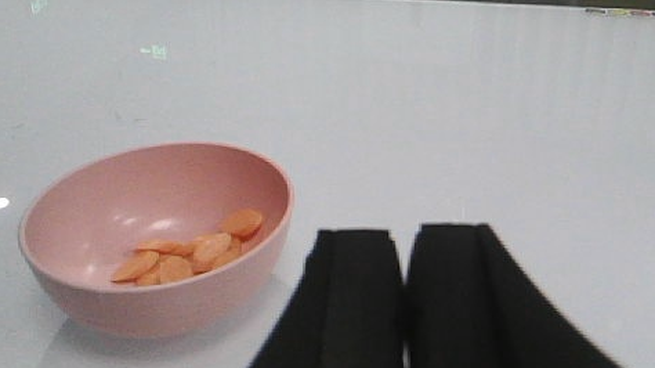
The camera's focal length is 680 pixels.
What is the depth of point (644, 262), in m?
0.418
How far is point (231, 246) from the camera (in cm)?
38.0
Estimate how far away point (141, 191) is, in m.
0.400
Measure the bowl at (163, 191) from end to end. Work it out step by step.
Actual span: about 12.1 cm
Endpoints: (20, 240), (283, 240)
Apparent span = 283 - 20 = 263 px
